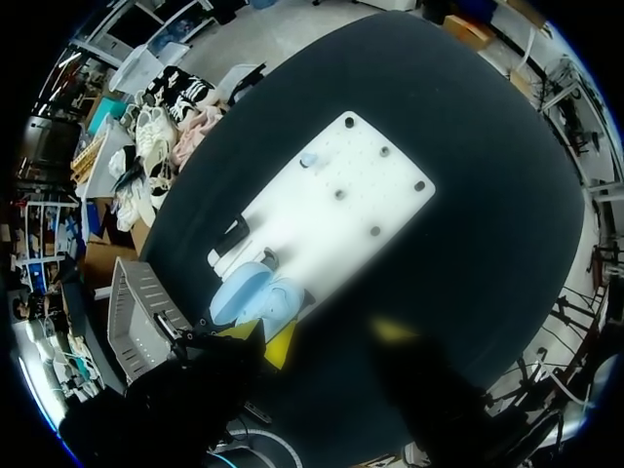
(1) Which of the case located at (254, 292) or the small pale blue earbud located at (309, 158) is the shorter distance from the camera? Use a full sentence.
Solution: Comparing how far the case located at (254, 292) and the small pale blue earbud located at (309, 158) are from the camera, the nearer is the case.
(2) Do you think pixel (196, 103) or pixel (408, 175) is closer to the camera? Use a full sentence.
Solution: Depth-wise, of pixel (196, 103) and pixel (408, 175), the nearer is pixel (408, 175).
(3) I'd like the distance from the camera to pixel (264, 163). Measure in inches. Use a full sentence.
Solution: In camera coordinates, pixel (264, 163) has a depth of 10.5 inches.
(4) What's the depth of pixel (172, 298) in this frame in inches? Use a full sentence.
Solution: The z-distance from the camera to pixel (172, 298) is 12.4 inches.
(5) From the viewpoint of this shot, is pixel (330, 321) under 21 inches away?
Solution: yes
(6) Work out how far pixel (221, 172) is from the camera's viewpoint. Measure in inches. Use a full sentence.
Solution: The z-distance from the camera to pixel (221, 172) is 11.1 inches.
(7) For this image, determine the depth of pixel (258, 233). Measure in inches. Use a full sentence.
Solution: Along the camera's viewing axis, pixel (258, 233) is 10.4 inches out.
